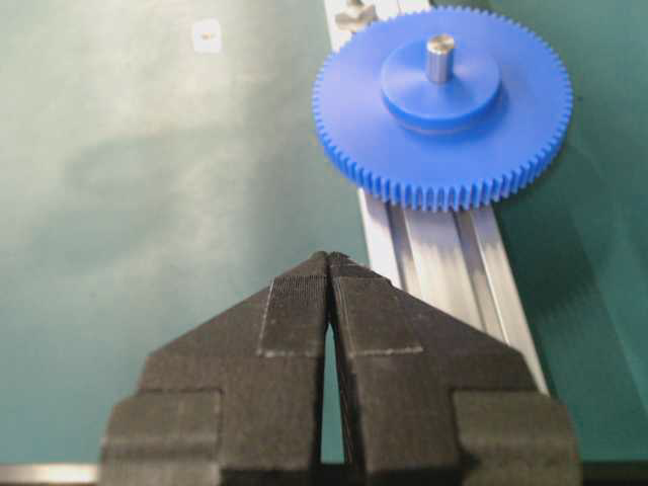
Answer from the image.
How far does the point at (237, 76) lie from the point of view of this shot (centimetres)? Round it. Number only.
40
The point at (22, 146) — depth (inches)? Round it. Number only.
15
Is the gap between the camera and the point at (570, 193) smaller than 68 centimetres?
Yes
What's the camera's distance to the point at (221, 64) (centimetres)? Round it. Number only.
41
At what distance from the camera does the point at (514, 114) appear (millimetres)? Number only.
291
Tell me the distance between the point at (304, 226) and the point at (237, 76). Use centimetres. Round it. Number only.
12
